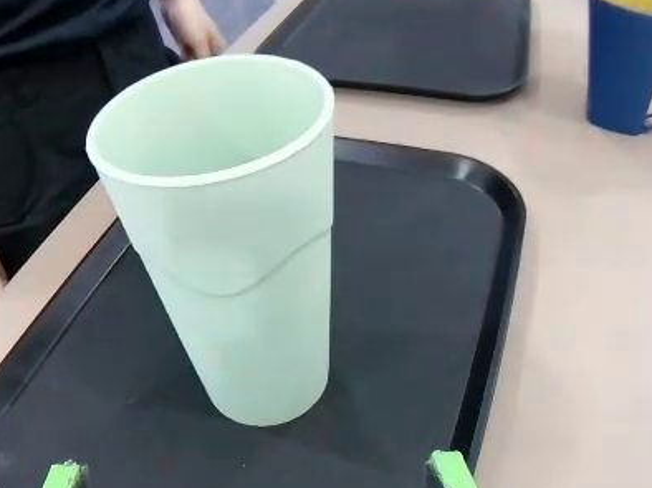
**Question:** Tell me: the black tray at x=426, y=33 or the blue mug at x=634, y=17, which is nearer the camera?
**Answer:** The blue mug is nearer.

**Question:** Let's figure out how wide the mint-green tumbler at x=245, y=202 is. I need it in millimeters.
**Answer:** I'd estimate 74 mm.

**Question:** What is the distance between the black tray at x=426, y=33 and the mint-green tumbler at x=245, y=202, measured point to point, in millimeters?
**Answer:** Best guess: 499 mm.

